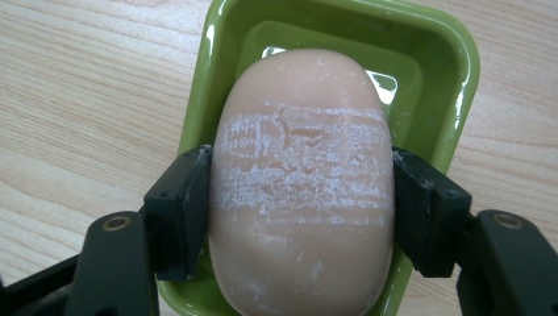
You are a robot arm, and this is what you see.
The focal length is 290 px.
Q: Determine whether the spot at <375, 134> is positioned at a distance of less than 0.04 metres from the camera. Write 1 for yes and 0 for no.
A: 0
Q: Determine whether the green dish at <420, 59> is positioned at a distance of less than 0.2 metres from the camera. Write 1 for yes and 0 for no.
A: 1
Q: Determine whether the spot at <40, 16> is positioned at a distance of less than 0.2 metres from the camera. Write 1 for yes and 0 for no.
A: 1
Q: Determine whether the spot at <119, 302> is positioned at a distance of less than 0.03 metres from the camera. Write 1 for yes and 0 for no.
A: 0
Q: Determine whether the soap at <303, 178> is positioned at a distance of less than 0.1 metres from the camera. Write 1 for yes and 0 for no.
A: 1
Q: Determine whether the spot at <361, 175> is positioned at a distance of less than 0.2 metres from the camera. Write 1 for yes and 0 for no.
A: 1
